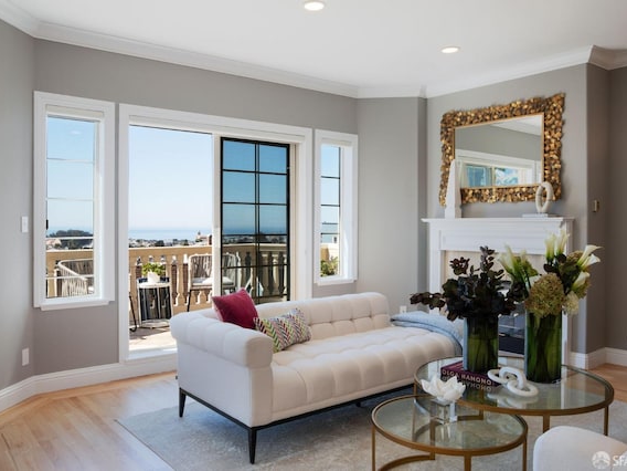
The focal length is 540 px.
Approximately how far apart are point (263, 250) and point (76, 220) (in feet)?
6.20

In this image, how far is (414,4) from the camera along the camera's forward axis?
3648mm

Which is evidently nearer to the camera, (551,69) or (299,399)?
(299,399)

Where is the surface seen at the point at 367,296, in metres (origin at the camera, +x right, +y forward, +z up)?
(0.44, 4.39, -0.50)

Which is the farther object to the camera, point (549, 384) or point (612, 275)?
point (612, 275)

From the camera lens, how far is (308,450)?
299 centimetres

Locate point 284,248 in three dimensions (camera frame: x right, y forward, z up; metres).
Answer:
(-0.31, 5.71, -0.13)

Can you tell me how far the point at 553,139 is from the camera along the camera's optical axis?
4.80m

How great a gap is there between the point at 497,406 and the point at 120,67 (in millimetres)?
3764

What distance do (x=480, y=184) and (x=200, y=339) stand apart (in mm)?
3366

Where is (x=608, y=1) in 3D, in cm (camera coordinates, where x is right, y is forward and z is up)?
(195, 357, 155)

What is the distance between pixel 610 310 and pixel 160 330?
4.81 metres

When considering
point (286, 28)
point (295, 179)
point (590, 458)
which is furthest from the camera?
point (295, 179)

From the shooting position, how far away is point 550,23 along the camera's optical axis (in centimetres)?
397

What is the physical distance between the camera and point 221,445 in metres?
3.07

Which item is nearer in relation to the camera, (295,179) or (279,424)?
(279,424)

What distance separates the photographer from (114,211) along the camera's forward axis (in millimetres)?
4363

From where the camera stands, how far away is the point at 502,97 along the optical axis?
17.1 feet

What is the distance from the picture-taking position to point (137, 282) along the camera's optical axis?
6.75m

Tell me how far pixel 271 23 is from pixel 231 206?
188 centimetres

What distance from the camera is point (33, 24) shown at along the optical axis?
390 cm

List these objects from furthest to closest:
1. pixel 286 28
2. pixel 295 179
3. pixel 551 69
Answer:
pixel 295 179
pixel 551 69
pixel 286 28

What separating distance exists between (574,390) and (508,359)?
65 centimetres
